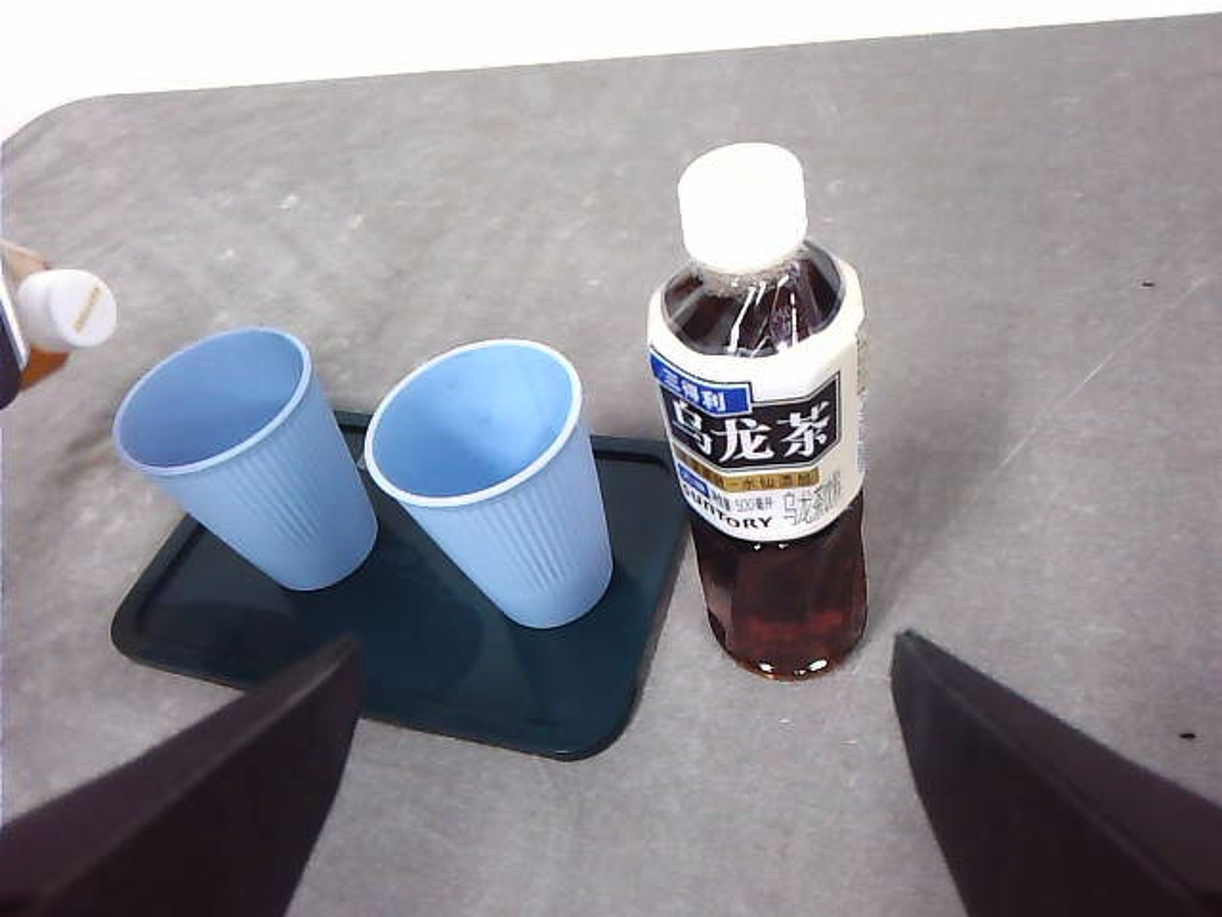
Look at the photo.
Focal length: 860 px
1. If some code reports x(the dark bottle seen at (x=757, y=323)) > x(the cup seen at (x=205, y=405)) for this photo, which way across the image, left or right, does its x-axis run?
right
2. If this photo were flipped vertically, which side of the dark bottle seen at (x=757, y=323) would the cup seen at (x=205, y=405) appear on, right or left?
left
